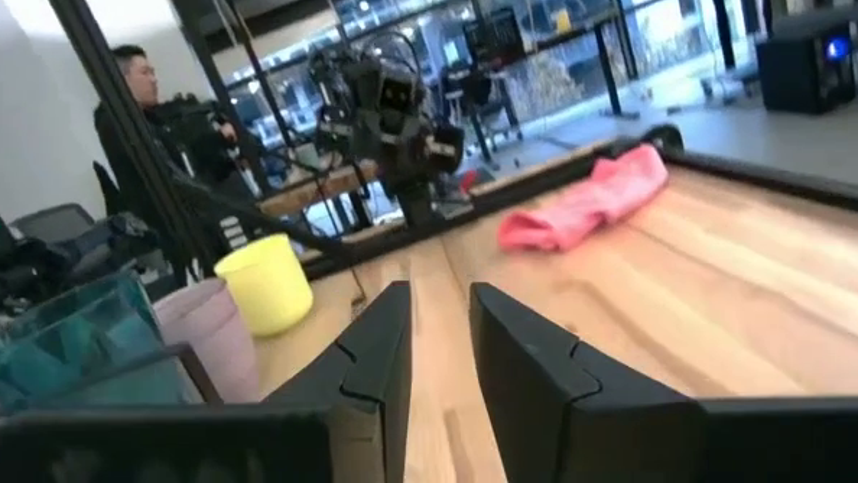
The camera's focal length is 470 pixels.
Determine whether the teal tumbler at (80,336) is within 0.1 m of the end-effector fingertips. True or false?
False

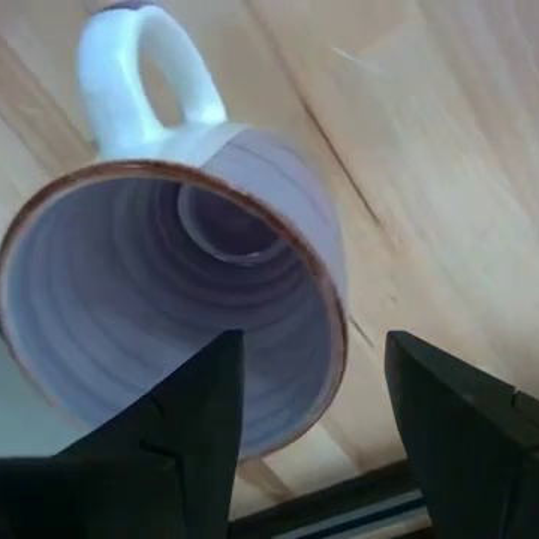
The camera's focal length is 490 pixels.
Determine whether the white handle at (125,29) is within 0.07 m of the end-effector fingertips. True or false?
False

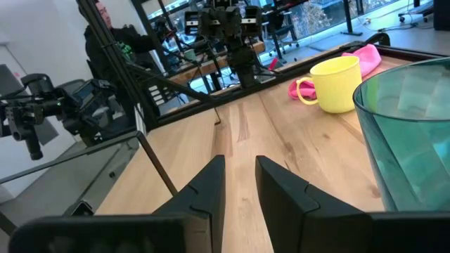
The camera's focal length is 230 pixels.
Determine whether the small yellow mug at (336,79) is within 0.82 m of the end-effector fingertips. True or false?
True

